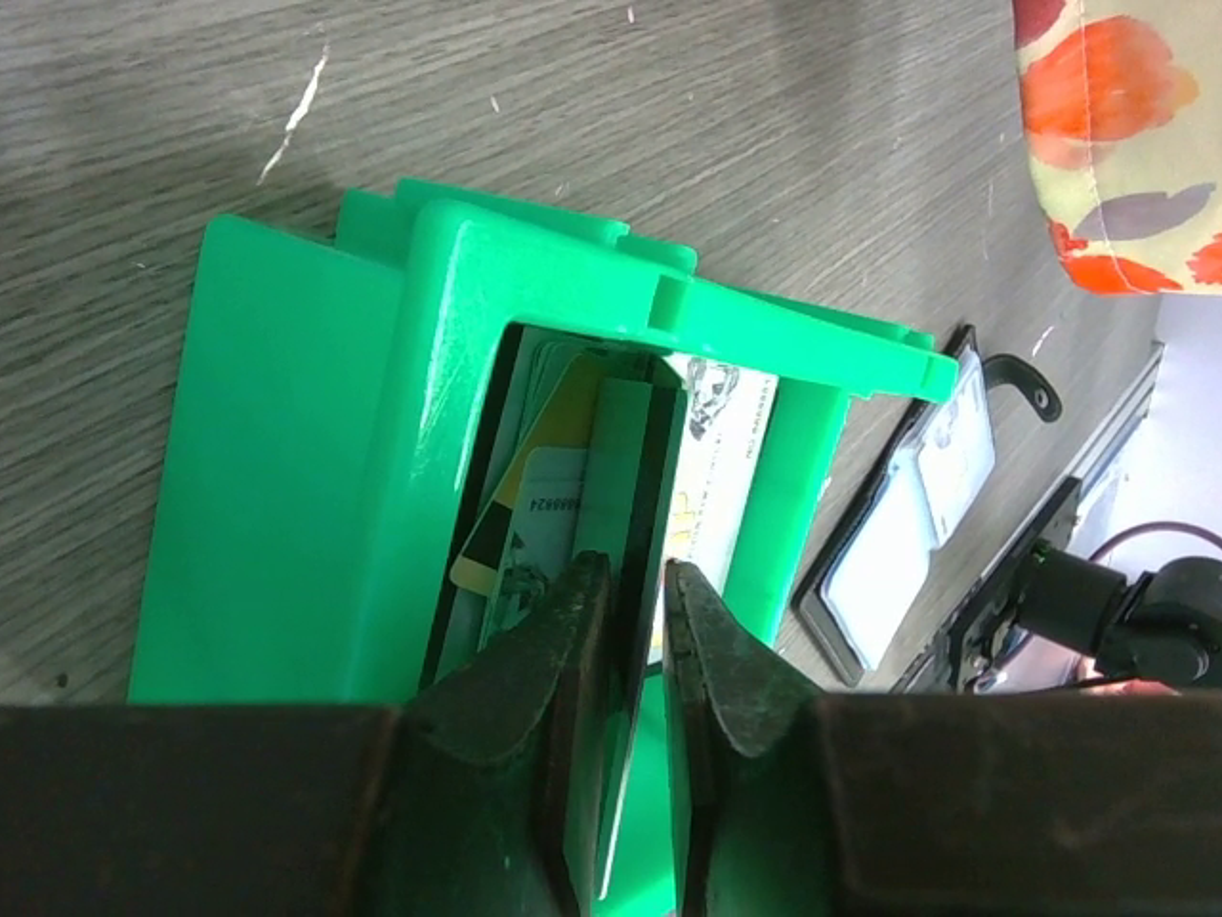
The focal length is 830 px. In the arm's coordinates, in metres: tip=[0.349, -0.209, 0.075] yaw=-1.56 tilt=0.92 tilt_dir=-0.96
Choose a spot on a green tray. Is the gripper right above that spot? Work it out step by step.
Green tray: at (344, 333)
Where the gripper would land: (516, 507)
Gap right in the image: about -0.045 m
Gap up in the image: about 0.050 m
Image right, in the arm's axes = (cos(yaw), sin(yaw)) = (cos(-1.56), sin(-1.56)) = (0.011, -1.000)
Image up, in the arm's axes = (-sin(yaw), cos(yaw)) = (1.000, 0.011)
Move = gap right * image right + gap up * image up = -0.045 * (0.011, -1.000) + 0.050 * (1.000, 0.011) = (0.050, 0.046) m
New position = tip + move = (0.349, -0.209) + (0.050, 0.046) = (0.399, -0.163) m
Distance to move = sqrt(0.050^2 + 0.046^2) = 0.068 m
Lined up (within 0.02 m)? 0.068 >= 0.02, so no
